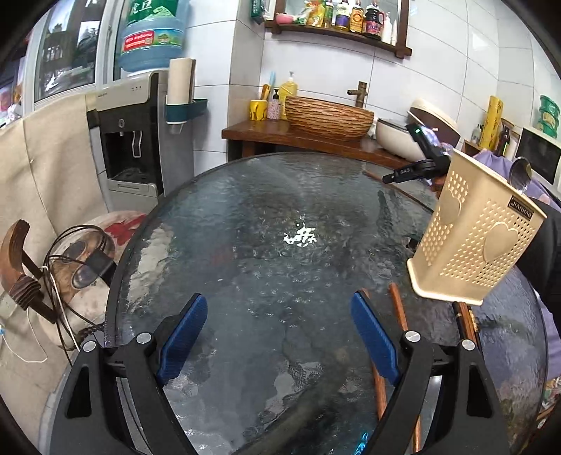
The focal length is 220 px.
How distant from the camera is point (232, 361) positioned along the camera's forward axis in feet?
0.466

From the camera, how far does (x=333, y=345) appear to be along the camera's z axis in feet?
0.526

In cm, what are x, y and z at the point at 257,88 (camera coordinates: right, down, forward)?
(-12.5, -79.2, 95.8)

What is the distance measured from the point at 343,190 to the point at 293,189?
10.0 centimetres

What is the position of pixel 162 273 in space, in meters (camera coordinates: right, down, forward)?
(-0.122, 0.040, 0.198)

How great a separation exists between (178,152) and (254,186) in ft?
1.942

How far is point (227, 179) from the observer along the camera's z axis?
0.379 meters

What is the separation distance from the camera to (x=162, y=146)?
0.636 m

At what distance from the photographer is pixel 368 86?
0.878 meters

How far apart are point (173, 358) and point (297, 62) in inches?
50.02

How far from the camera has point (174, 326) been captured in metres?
0.079

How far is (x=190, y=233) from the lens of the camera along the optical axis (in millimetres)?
252

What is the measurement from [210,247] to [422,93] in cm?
132.5

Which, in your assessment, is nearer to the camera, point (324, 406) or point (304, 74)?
point (324, 406)

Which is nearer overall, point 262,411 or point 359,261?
point 262,411

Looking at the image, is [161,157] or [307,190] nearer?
[307,190]

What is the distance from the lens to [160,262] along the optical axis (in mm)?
209
